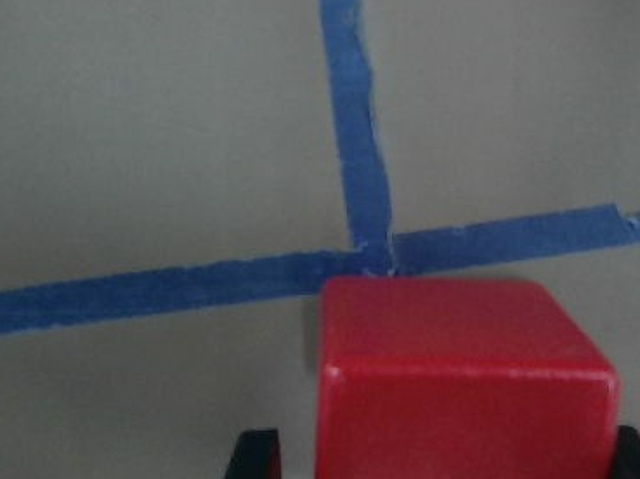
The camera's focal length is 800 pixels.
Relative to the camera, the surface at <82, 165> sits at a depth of 171 mm.
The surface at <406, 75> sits 166 mm from the camera.
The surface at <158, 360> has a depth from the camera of 182 mm.
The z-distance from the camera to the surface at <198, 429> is 186 mm.
